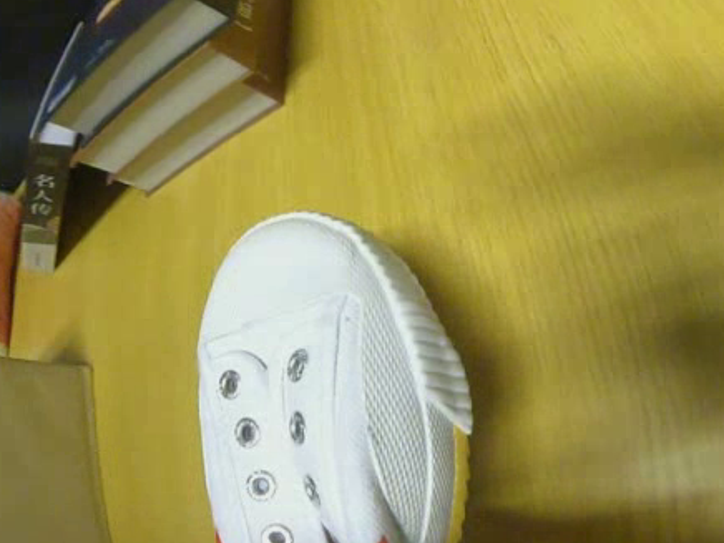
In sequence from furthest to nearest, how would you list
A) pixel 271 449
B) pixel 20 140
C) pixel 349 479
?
1. pixel 20 140
2. pixel 271 449
3. pixel 349 479

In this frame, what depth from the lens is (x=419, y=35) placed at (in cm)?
30.7

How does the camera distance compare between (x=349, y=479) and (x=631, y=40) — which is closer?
(x=349, y=479)

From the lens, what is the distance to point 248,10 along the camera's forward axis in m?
0.347

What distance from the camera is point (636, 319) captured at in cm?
18.9

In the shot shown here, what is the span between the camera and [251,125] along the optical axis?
383 mm

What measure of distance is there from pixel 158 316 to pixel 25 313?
384 millimetres

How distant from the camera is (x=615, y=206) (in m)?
0.206

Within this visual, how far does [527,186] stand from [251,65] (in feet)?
0.685

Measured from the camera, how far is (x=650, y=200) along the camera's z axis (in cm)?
19.7

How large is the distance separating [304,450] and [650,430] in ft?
0.425

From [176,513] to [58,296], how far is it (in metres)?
0.348

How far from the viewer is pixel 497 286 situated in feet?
0.755

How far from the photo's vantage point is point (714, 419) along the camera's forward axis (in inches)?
6.33

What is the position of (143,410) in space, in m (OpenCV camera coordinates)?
(-0.171, 0.117, 0.386)

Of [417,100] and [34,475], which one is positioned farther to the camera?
[34,475]

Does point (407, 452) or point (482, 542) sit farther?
point (482, 542)

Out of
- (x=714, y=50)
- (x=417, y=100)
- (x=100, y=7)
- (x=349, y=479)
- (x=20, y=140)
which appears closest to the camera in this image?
(x=349, y=479)

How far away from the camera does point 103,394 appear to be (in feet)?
1.420

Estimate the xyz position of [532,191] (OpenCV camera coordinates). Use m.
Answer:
(0.074, -0.042, 0.232)

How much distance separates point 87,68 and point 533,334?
0.335 metres

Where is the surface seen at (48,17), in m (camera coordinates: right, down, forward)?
(-0.457, -0.443, 0.610)

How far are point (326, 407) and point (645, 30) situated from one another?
0.241 metres
